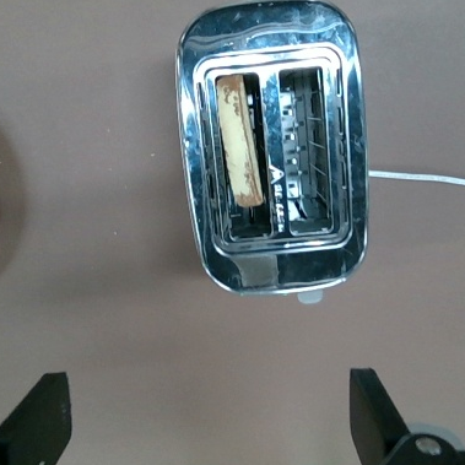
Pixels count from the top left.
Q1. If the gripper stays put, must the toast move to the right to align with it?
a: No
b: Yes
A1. a

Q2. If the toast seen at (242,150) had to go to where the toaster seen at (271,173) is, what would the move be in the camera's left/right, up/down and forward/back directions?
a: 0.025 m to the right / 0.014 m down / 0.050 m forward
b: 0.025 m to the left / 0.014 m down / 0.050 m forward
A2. a

